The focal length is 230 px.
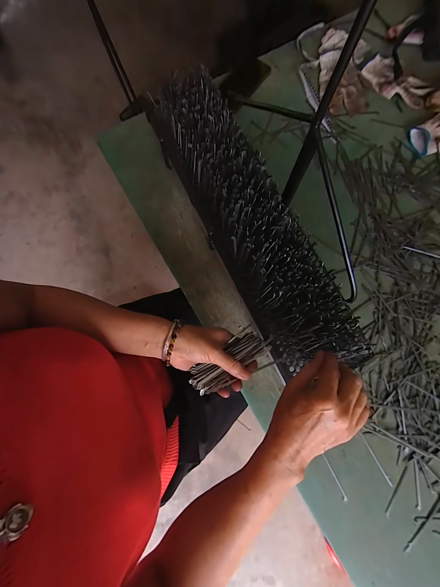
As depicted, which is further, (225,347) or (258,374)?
(258,374)

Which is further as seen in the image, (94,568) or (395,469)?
(395,469)

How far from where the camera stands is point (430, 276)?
47.1cm

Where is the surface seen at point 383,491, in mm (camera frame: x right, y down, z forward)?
(283, 342, 397)

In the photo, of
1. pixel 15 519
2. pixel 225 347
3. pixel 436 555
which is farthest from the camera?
pixel 436 555

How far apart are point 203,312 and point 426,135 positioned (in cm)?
64.2

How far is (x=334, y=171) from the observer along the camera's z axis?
1.720ft

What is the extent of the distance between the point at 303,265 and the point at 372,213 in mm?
297

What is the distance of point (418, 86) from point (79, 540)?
0.977 m

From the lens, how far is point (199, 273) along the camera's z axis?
1.544ft

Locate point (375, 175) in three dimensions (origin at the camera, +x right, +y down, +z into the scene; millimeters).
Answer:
(356, -270, 525)

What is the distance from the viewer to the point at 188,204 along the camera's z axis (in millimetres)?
501

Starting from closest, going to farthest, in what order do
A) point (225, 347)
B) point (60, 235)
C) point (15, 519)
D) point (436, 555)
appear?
1. point (15, 519)
2. point (225, 347)
3. point (436, 555)
4. point (60, 235)

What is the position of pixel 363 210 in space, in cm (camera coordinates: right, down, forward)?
(31.5, -18.2, 50.3)

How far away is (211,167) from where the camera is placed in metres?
0.380

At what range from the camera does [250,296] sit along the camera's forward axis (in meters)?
0.398

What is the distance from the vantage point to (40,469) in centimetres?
17.7

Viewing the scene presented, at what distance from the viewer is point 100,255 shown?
1120 millimetres

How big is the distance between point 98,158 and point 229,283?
3.667 feet

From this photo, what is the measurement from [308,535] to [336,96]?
1.474m

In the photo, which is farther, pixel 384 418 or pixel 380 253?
pixel 380 253

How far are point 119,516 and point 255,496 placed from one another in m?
0.133

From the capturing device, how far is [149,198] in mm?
519
